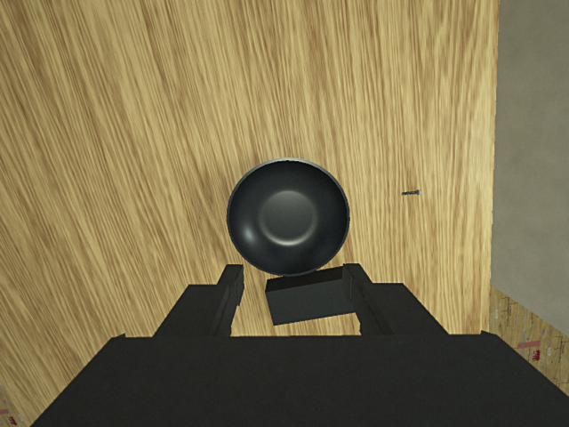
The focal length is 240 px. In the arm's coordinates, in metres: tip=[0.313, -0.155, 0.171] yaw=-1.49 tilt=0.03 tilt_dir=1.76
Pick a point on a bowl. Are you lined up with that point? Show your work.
Bowl: at (288, 216)
Spot straight below the gripper: (291, 219)
Error right in the picture ~ -0.004 m
Error up in the picture ~ 0.003 m
Picture right, in the arm's axes = (cos(yaw), sin(yaw)) = (cos(-1.49), sin(-1.49)) = (0.081, -0.997)
Picture up, in the arm's axes = (-sin(yaw), cos(yaw)) = (0.997, 0.081)
Move = error right * picture right + error up * picture up = -0.004 * (0.081, -0.997) + 0.003 * (0.997, 0.081) = (0.003, 0.004) m
New position = tip + move = (0.313, -0.155) + (0.003, 0.004) = (0.316, -0.151) m
Length of the move = sqrt(0.003**2 + 0.004**2) = 0.005 m
Lined up (within 0.02 m)? 0.005 < 0.02, so yes
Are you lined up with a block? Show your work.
Block: at (307, 296)
Spot straight below the gripper: (291, 219)
Error right in the picture ~ 0.019 m
Error up in the picture ~ -0.090 m
Picture right, in the arm's axes = (cos(yaw), sin(yaw)) = (cos(-1.49), sin(-1.49)) = (0.081, -0.997)
Picture up, in the arm's axes = (-sin(yaw), cos(yaw)) = (0.997, 0.081)
Move = error right * picture right + error up * picture up = 0.019 * (0.081, -0.997) + (-0.090) * (0.997, 0.081) = (-0.088, -0.026) m
New position = tip + move = (0.313, -0.155) + (-0.088, -0.026) = (0.225, -0.181) m
Length of the move = sqrt((-0.088)**2 + (-0.026)**2) = 0.092 m
Lined up (within 0.02 m)? 0.092 >= 0.02, so no
